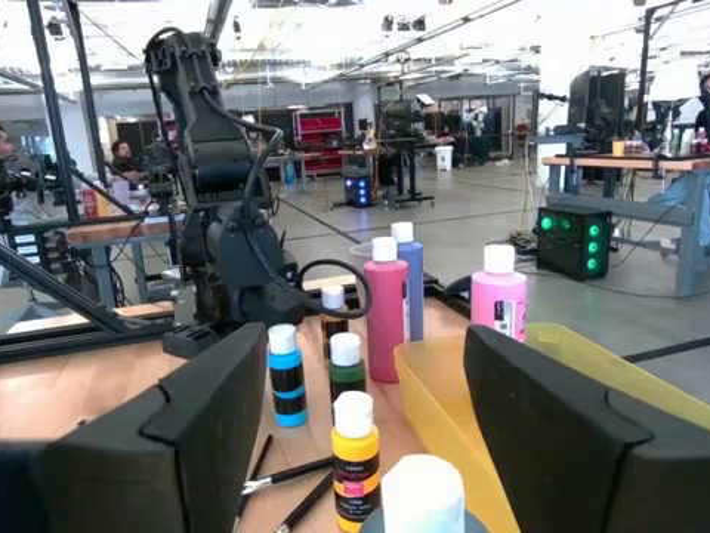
How far is pixel (136, 218) from me, looking through this camera?
roughly 1.92 metres
How far is pixel (114, 65) from me, looking through this camera?
roughly 4.49 metres
How far is pixel (664, 70) from me, looking through this camera?
roughly 2.95 metres
How far is pixel (491, 25) from me, looking through this camera?
roughly 5.33 metres
How far is pixel (672, 150) from me, looking through this camera?
roughly 3.13 metres
